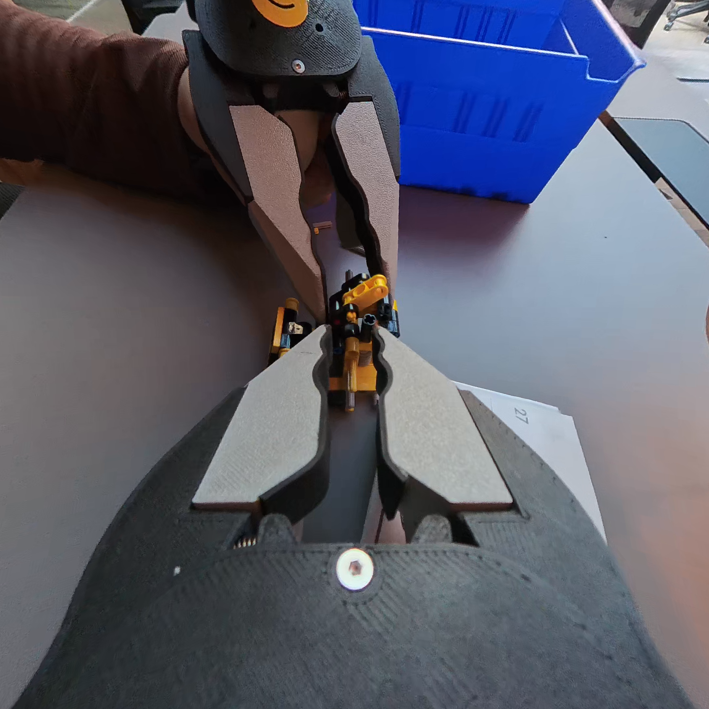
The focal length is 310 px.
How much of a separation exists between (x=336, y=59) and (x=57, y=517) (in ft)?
0.823

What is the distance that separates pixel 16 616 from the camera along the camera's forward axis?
125 millimetres

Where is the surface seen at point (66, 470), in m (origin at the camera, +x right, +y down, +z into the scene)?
(-0.145, 0.059, 0.153)

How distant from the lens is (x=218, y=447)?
75mm

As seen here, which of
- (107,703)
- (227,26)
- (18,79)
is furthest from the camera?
(18,79)

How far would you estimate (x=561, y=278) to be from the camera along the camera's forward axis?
0.240m

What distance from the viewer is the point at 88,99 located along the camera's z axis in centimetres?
21.5

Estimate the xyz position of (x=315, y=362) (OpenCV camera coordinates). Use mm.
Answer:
(-13, 3, 106)

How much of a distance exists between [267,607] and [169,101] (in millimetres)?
272

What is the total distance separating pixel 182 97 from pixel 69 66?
10.5cm

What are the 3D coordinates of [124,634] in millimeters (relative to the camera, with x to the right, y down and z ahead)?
(-32, 39, 42)

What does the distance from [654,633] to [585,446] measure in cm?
8.1

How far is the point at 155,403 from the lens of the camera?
0.173m

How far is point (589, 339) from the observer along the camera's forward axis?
21.2 centimetres

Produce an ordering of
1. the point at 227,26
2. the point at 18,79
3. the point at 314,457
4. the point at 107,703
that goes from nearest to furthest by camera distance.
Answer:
the point at 107,703 → the point at 314,457 → the point at 227,26 → the point at 18,79

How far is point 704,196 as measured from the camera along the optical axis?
307mm

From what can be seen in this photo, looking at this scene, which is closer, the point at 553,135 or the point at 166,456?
the point at 166,456

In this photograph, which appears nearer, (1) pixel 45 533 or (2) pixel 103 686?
(2) pixel 103 686

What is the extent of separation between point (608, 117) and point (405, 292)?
0.409 meters

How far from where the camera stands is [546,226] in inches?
10.67

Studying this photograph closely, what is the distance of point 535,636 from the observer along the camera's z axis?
43mm

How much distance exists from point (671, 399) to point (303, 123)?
10.73 inches
